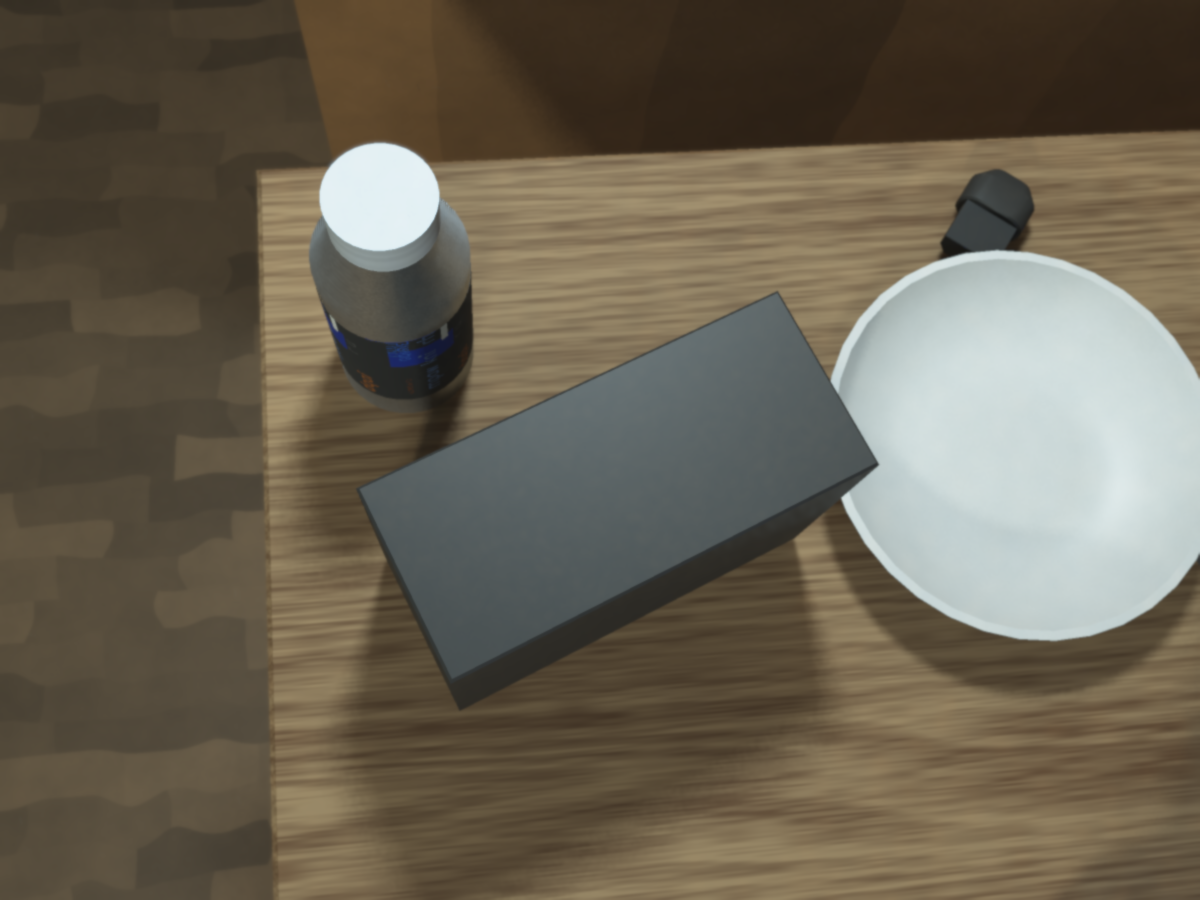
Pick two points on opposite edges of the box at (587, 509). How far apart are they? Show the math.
Actual size ≈ 12.4 cm
Endpoints: (406, 600), (833, 387)
Size in the image = √((833 - 406)² + (600 - 387)²) = 477 px
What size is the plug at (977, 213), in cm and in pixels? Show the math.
Actual size ≈ 2.5 cm
Endpoints: (956, 201), (1017, 237)
Size in the image = √((1017 - 956)² + (237 - 201)²) = 71 px
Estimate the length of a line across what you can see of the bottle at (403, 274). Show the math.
Actual size ≈ 4.3 cm
Endpoints: (321, 302), (469, 252)
Size in the image = √((469 - 321)² + (302 - 252)²) = 156 px
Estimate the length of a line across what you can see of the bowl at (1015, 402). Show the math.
Actual size ≈ 13.1 cm
Endpoints: (1015, 252), (1015, 637)
Size in the image = 637 - 252 = 385 px
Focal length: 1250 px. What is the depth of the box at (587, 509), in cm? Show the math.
Depth = focal length · actual size / size in the image = 1250 · 12.4 / 477 = 32.5 cm
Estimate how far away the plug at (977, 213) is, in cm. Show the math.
Depth = focal length · actual size / size in the image = 1250 · 2.5 / 71 = 44.0 cm
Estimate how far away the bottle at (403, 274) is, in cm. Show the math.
Depth = focal length · actual size / size in the image = 1250 · 4.3 / 156 = 34.5 cm
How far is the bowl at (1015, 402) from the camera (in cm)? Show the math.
Depth = focal length · actual size / size in the image = 1250 · 13.1 / 385 = 42.5 cm
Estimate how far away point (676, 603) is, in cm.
41.2
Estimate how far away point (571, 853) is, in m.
0.388
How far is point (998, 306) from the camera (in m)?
0.437
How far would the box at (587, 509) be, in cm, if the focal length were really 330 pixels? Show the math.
Depth = focal length · actual size / size in the image = 330 · 12.4 / 477 = 8.6 cm
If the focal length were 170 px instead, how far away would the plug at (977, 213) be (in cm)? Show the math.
Depth = focal length · actual size / size in the image = 170 · 2.5 / 71 = 6.0 cm
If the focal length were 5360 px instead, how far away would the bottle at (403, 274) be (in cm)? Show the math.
Depth = focal length · actual size / size in the image = 5360 · 4.3 / 156 = 147.7 cm
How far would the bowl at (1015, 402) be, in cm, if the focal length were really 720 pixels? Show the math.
Depth = focal length · actual size / size in the image = 720 · 13.1 / 385 = 24.5 cm
